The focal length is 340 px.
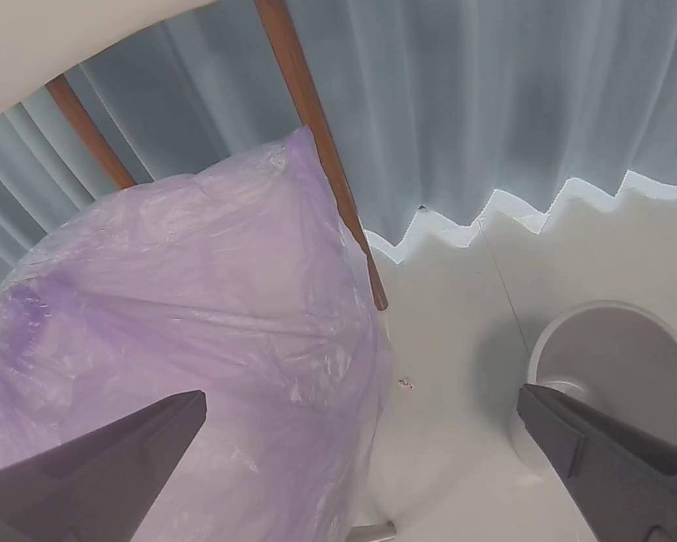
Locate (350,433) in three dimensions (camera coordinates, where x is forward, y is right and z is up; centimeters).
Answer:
(16.8, 0.6, -8.4)

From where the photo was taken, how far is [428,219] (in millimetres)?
837

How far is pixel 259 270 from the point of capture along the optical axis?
0.767ft

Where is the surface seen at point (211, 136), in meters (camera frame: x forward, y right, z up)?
(0.598, -0.248, 0.253)

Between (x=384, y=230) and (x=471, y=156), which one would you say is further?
(x=384, y=230)

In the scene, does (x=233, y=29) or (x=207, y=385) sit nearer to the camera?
(x=207, y=385)

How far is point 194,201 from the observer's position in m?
0.28

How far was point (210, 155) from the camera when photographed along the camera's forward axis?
0.64 metres

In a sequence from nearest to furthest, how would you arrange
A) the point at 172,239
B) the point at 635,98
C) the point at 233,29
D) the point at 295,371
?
the point at 295,371 < the point at 172,239 < the point at 233,29 < the point at 635,98

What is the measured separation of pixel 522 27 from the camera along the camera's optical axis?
0.45 metres

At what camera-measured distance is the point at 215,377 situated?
19.4 centimetres

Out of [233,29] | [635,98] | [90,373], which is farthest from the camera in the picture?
[635,98]

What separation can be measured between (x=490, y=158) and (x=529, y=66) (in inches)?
8.10

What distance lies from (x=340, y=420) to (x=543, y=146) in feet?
2.23

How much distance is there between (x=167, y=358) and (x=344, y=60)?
0.46 m

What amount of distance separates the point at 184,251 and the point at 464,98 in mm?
478

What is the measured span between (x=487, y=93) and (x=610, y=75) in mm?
320

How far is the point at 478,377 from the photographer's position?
1.931 ft

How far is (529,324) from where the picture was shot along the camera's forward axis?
613 millimetres

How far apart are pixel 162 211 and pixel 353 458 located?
0.853 feet

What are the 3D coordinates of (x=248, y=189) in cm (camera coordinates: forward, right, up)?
(27.4, -7.7, 6.8)

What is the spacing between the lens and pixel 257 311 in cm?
21.2

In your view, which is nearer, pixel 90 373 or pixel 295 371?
pixel 295 371
